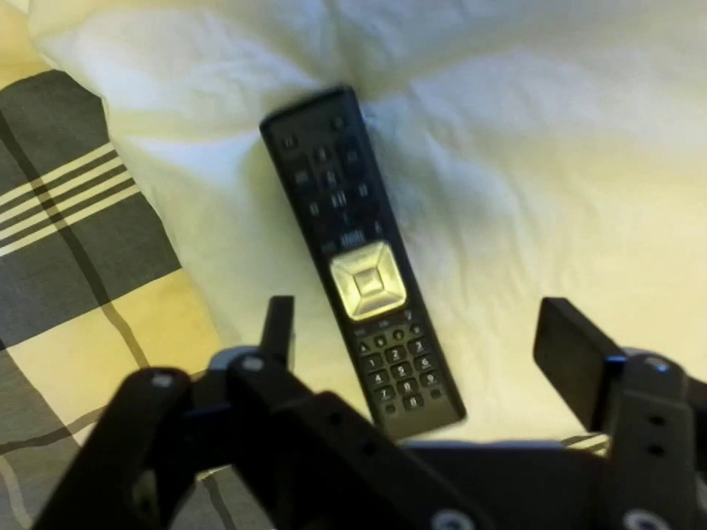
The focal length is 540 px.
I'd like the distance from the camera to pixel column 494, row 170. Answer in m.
0.281 metres
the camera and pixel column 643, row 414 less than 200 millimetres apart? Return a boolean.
true
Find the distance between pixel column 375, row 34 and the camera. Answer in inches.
10.5 inches
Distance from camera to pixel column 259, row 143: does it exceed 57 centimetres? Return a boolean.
false
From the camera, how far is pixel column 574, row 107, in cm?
27.2 centimetres
